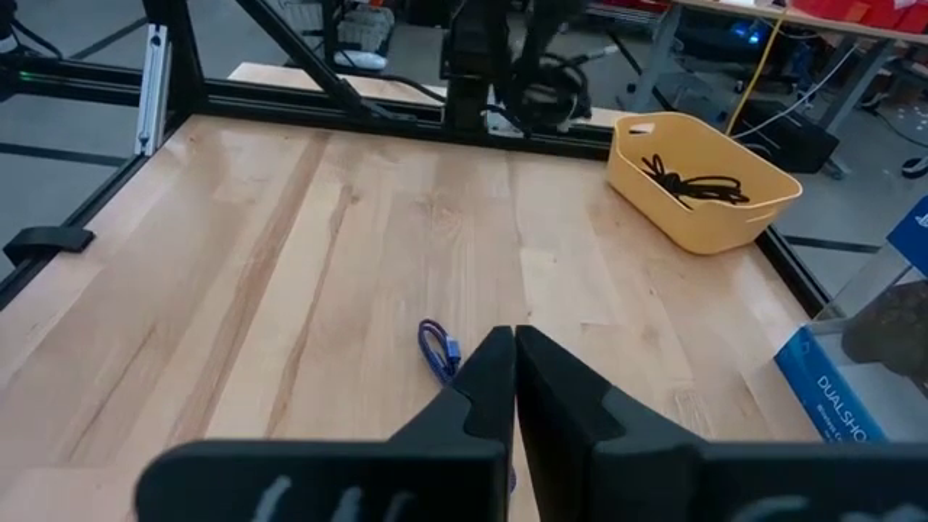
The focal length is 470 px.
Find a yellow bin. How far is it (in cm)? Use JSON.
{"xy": [714, 226], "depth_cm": 48.5}
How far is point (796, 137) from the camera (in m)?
2.492
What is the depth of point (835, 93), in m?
2.888
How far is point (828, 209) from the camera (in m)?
2.313
